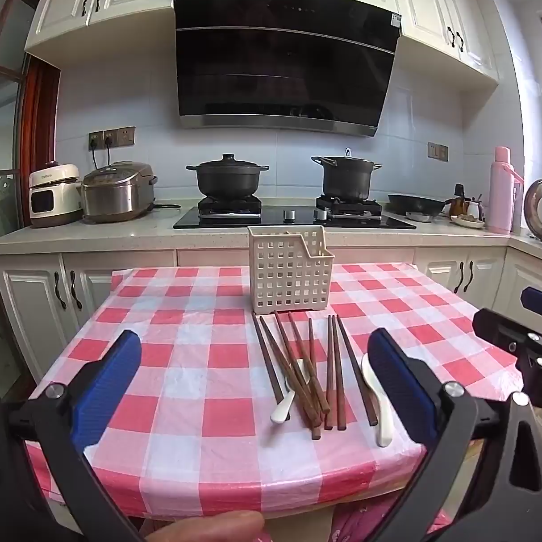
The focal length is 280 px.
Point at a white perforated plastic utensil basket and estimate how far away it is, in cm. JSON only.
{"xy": [289, 260], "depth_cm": 46.7}
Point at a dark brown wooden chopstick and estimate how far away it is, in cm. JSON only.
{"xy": [366, 393], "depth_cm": 28.8}
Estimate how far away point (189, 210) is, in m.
1.069
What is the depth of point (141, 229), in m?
0.770
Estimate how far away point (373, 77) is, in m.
0.927
